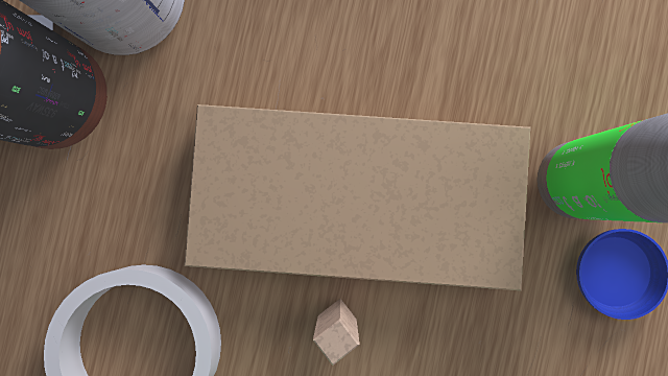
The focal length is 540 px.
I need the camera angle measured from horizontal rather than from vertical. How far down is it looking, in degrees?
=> 88 degrees.
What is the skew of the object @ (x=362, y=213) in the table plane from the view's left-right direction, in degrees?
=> 4 degrees.
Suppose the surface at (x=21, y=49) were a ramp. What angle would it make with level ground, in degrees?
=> 90 degrees.
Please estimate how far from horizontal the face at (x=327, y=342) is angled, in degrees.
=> 0 degrees.
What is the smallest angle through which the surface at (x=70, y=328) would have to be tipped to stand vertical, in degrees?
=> 0 degrees.
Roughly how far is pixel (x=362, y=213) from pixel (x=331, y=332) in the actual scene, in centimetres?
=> 6.8 cm.
